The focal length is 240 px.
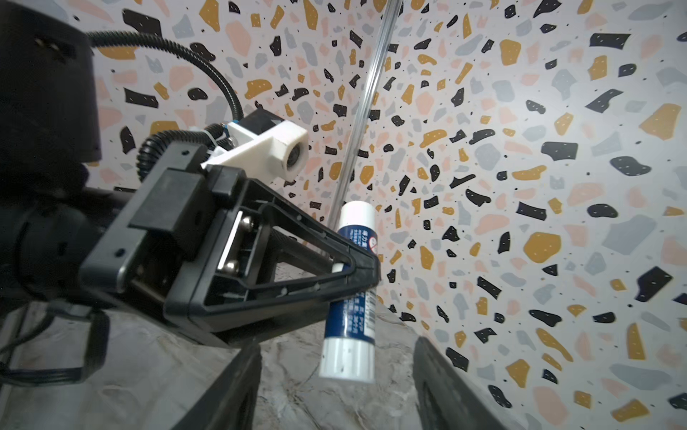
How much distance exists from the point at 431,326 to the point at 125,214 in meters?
0.727

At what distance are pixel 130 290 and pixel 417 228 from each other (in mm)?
689

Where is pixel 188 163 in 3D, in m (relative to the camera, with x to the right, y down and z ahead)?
(-0.062, -0.019, 0.101)

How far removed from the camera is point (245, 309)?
9.5 cm

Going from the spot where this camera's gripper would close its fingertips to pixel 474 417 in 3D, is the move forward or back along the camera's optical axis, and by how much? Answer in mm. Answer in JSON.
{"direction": "back", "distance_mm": 35}

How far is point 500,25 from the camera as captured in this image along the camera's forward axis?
574 mm

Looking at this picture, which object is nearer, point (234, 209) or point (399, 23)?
point (234, 209)

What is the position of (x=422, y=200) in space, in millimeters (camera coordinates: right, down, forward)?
(243, -33, 693)

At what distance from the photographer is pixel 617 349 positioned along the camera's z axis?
1.398 feet

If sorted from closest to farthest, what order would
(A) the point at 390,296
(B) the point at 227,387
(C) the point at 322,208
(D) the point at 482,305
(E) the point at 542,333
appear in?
1. (B) the point at 227,387
2. (E) the point at 542,333
3. (D) the point at 482,305
4. (A) the point at 390,296
5. (C) the point at 322,208

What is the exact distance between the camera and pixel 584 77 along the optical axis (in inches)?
18.60

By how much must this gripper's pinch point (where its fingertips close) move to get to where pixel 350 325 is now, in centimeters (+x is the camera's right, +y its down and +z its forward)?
(0.7, -0.2, 1.6)

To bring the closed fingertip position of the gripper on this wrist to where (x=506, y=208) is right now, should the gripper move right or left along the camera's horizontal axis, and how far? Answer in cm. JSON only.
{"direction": "right", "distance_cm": 38.7}

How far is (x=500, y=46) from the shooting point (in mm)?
573

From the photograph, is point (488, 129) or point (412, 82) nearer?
point (488, 129)

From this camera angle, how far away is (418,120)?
709mm

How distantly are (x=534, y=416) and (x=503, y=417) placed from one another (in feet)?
0.224

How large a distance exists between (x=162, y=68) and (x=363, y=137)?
574 millimetres

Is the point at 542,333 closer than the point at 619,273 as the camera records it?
No

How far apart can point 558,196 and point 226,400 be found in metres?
0.645

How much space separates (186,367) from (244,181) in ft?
1.378

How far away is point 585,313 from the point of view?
0.455 metres

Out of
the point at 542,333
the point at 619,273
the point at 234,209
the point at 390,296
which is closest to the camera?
the point at 234,209

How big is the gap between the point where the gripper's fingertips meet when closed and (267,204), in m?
0.069

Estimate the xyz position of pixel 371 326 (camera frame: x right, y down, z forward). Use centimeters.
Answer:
(1.6, 5.0, 11.3)

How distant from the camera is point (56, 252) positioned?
3.96 inches

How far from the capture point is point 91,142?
121mm
